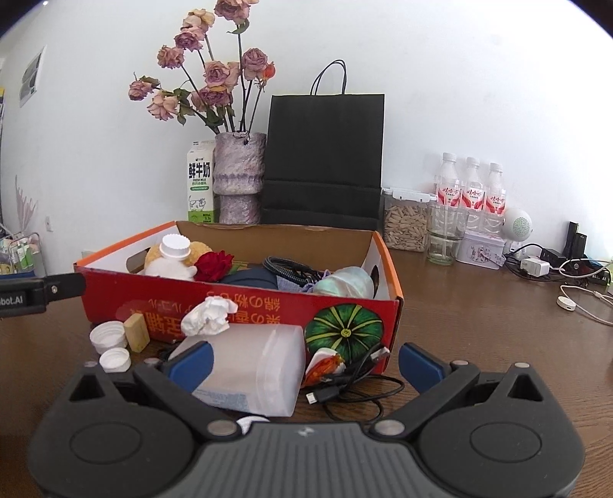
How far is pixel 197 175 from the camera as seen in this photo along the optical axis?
2.139ft

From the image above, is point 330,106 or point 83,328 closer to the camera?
point 83,328

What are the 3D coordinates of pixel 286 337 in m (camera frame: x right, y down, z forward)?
(-0.014, 0.041, 0.188)

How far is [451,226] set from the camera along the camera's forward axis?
50.1 centimetres

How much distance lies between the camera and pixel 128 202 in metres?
0.858

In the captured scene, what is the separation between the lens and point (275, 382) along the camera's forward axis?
0.513ft

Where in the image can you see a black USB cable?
(333, 392)

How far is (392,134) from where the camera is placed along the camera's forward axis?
59.6cm

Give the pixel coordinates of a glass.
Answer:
(444, 237)

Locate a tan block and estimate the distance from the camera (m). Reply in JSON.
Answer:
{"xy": [136, 332], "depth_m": 0.225}

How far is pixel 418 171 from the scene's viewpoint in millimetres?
610

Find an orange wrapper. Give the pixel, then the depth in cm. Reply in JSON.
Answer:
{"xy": [321, 366], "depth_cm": 19.8}

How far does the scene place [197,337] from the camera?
190 mm

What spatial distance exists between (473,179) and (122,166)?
1.098 metres

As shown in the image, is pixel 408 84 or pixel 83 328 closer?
pixel 83 328

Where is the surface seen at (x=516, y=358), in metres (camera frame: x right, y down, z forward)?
(0.222, 0.087, 0.233)

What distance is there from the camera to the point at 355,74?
1.840 feet

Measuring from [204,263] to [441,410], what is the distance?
30.5 centimetres

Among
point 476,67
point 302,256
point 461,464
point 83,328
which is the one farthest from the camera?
point 476,67

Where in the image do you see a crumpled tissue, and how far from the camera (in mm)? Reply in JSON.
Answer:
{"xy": [209, 316], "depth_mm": 180}

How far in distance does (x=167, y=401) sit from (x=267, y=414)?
0.362 ft

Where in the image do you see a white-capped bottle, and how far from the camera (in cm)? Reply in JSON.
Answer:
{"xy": [174, 247], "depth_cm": 31.9}

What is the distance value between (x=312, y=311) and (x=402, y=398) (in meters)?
0.099
